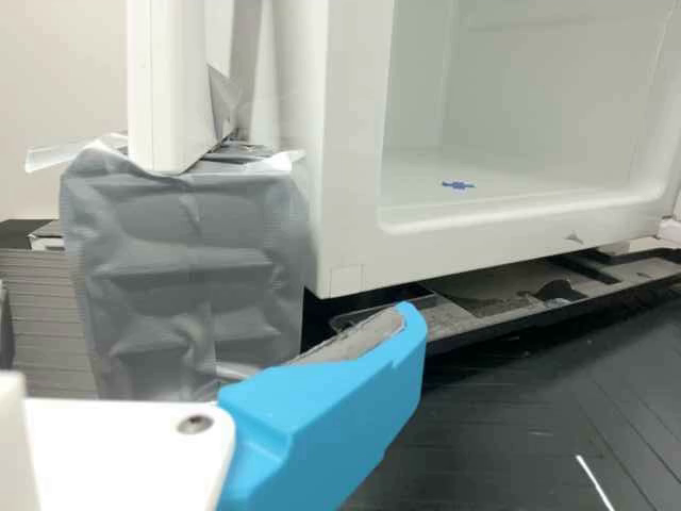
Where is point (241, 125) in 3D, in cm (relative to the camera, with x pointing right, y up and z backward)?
(-6.3, 7.9, -28.1)

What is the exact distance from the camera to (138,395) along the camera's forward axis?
8.23 inches

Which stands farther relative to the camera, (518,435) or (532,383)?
(532,383)

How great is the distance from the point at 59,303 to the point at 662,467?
1.160 feet

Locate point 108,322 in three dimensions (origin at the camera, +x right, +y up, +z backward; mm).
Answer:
(-98, -28, -194)

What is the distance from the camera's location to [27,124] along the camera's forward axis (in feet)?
2.606

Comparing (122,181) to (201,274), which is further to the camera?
(201,274)

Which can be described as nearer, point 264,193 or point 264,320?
point 264,193

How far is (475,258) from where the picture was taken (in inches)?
11.15

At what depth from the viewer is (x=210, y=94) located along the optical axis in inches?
8.36

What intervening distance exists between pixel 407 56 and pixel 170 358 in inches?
17.76

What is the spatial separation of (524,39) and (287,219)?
37.3cm

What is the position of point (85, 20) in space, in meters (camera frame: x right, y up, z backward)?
(-0.421, 0.382, -0.763)

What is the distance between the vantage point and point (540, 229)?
299 mm

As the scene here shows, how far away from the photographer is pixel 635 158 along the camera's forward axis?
356 mm

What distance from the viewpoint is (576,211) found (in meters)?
0.309

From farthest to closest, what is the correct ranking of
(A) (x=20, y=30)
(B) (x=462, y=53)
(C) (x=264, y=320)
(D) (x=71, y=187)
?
(A) (x=20, y=30) > (B) (x=462, y=53) > (C) (x=264, y=320) > (D) (x=71, y=187)

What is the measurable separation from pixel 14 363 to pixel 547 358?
0.966ft

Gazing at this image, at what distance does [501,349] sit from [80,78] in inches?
32.32

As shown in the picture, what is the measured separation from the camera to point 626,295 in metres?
0.312

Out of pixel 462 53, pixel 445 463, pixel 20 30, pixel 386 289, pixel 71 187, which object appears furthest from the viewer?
pixel 20 30

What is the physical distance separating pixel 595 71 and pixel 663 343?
0.226m

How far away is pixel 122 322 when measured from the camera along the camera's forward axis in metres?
0.196
